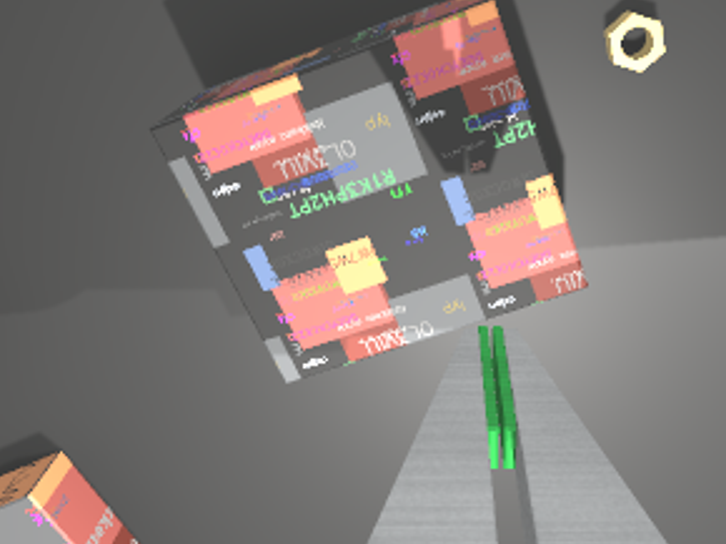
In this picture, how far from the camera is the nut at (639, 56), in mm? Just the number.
207
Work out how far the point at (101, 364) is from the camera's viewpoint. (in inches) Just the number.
11.4
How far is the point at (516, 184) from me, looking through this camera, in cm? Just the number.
18.8
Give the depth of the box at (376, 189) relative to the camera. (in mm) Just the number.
193
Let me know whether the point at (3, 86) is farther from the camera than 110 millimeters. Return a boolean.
True
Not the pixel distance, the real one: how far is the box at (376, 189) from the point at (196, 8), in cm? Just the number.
8.8
